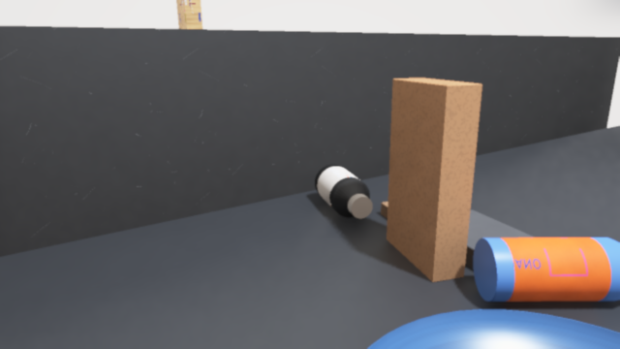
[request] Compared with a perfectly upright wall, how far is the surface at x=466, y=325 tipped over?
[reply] 45°
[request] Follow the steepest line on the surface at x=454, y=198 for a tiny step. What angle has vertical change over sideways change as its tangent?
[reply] 90°
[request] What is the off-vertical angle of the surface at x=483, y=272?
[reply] 0°
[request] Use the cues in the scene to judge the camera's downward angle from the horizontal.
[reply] 16°
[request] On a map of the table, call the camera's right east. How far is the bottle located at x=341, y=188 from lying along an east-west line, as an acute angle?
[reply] 74°
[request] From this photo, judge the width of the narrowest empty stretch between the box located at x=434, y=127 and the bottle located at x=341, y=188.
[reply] 45 millimeters
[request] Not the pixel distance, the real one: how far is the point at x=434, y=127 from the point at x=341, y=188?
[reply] 203 millimeters
